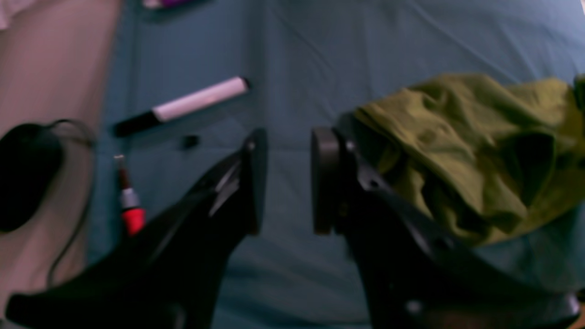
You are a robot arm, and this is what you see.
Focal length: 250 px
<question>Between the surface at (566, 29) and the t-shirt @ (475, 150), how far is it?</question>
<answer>roughly 326 mm</answer>
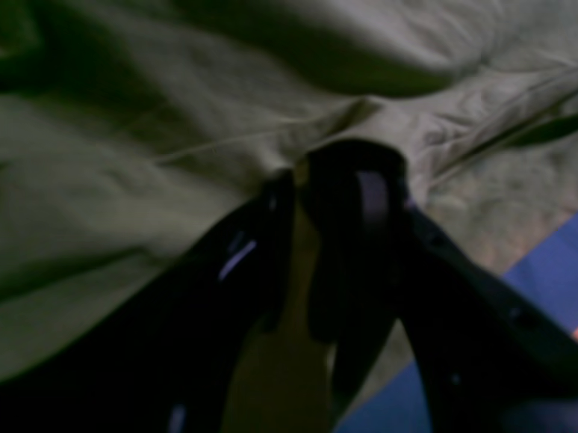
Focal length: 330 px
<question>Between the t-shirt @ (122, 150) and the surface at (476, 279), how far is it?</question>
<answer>roughly 124 mm</answer>
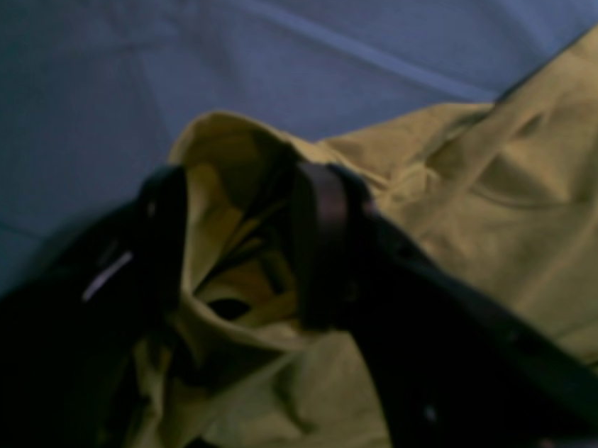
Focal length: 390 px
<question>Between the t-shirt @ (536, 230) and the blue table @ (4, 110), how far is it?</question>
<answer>roughly 311 mm</answer>
